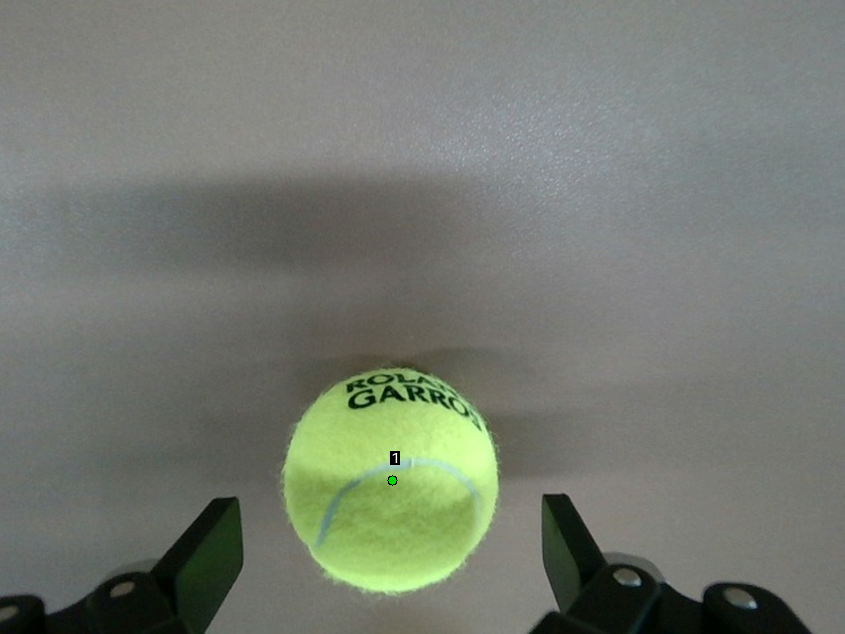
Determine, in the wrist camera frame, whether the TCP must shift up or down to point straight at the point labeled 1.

Up from the camera's view.

